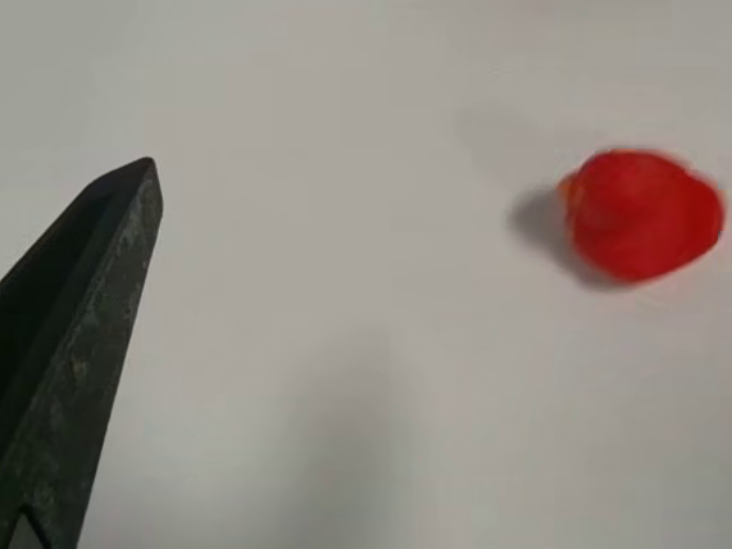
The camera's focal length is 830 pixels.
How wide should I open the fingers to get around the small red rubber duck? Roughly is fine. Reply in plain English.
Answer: My estimate is 5 cm.
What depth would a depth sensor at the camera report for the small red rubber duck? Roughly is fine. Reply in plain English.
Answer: 26 cm.
